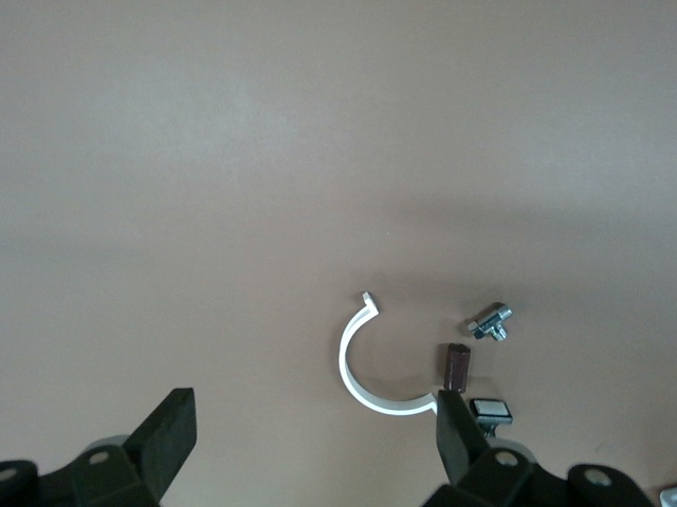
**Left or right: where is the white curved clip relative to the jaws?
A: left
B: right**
B

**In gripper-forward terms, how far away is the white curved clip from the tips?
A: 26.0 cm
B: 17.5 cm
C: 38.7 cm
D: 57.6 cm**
C

